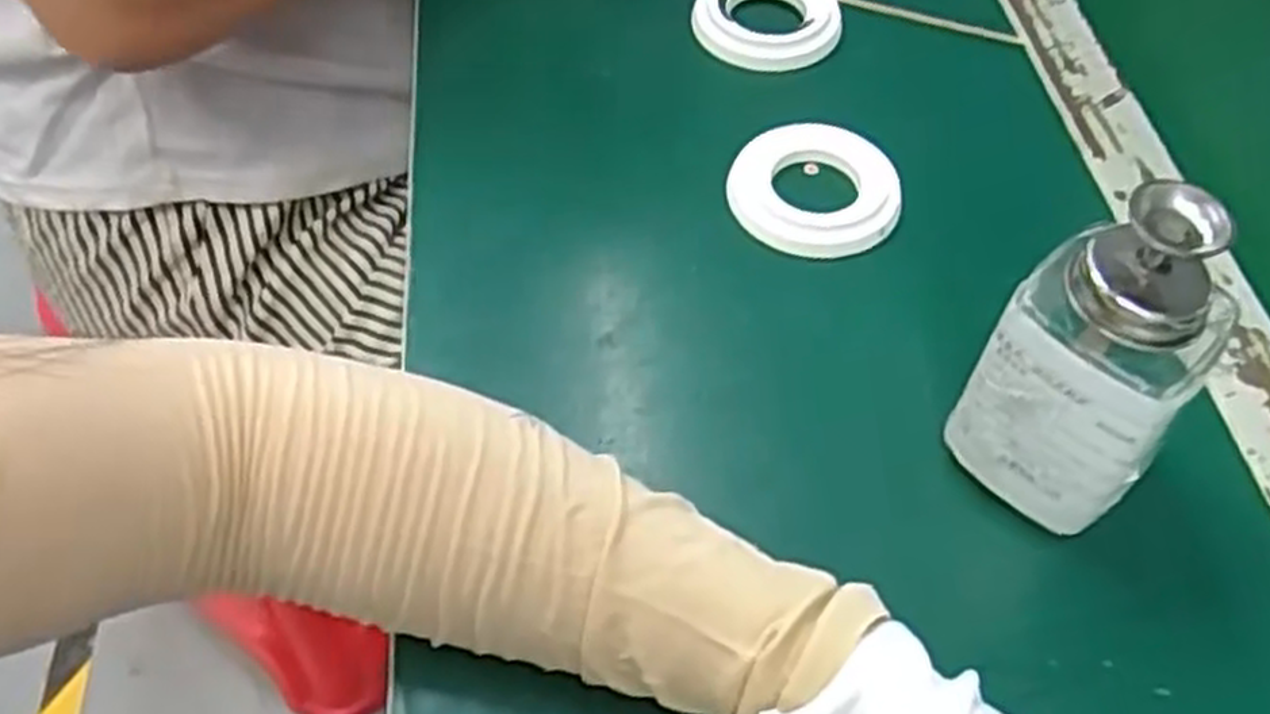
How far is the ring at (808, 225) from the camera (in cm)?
44.7
